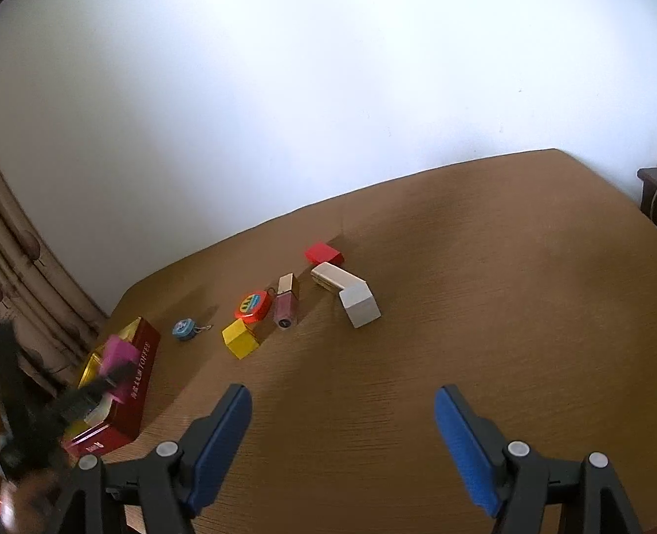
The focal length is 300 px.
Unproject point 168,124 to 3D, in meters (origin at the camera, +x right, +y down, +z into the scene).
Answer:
(-0.358, -0.327, 0.547)

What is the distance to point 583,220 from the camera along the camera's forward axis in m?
0.287

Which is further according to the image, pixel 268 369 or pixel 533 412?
pixel 268 369

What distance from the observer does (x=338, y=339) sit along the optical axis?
0.309m

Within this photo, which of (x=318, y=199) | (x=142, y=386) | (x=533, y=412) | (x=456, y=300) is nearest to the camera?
(x=533, y=412)

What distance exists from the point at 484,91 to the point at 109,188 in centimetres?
92.1

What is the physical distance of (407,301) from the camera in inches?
12.23

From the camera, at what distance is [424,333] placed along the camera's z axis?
0.882 feet

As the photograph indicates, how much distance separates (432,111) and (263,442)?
1.928ft

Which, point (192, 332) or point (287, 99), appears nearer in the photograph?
point (192, 332)

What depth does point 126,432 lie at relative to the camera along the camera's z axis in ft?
0.951

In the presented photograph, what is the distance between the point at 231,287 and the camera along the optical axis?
0.502m

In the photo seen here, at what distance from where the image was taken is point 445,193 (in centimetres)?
46.0

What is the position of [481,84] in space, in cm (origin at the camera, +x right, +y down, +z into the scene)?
(28.2, -35.9, 44.1)

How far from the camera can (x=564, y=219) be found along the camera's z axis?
303mm

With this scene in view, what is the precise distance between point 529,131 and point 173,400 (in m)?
0.783

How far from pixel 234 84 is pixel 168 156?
0.231 meters

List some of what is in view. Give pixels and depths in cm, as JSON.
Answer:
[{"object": "orange-red tape measure", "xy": [253, 307], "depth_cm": 39.6}, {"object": "white cube", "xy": [359, 305], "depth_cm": 30.1}, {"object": "mauve lip-gloss tube", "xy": [285, 305], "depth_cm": 36.3}, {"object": "small blue round keychain", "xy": [184, 330], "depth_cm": 43.2}, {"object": "yellow block", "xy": [240, 340], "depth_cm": 34.1}, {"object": "long pale bar", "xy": [331, 274], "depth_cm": 36.8}]
